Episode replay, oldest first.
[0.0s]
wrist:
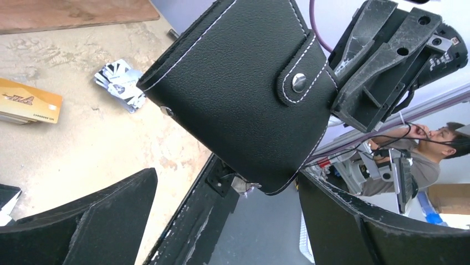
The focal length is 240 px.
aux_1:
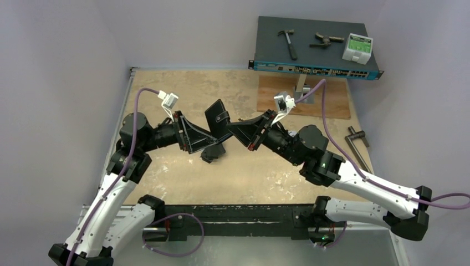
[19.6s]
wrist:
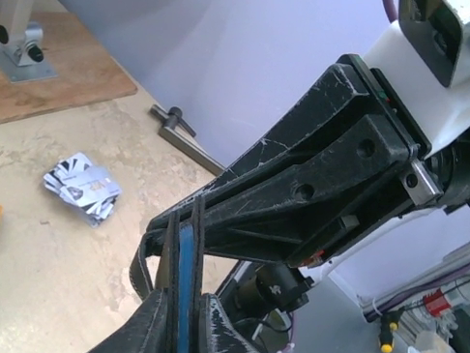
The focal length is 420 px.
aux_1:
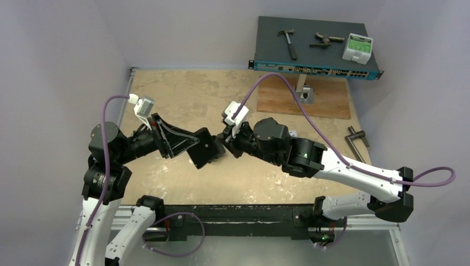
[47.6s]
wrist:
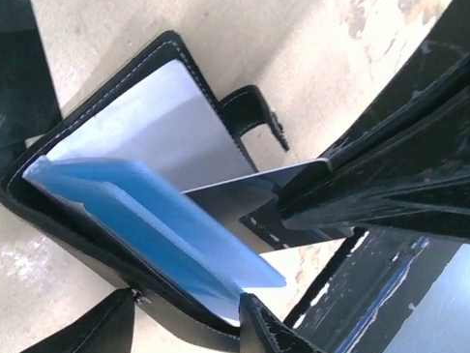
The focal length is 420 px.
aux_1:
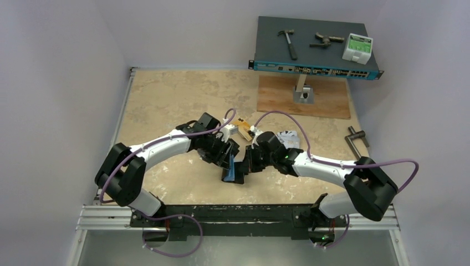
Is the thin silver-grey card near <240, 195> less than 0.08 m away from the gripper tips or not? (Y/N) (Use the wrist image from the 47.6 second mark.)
Y.
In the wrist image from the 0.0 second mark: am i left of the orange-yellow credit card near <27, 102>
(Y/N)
N.
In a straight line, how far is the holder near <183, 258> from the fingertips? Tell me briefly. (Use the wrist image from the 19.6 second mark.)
Estimated at 0.020 m.
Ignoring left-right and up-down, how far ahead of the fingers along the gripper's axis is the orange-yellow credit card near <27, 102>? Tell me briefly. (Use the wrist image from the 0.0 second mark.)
0.191 m more.
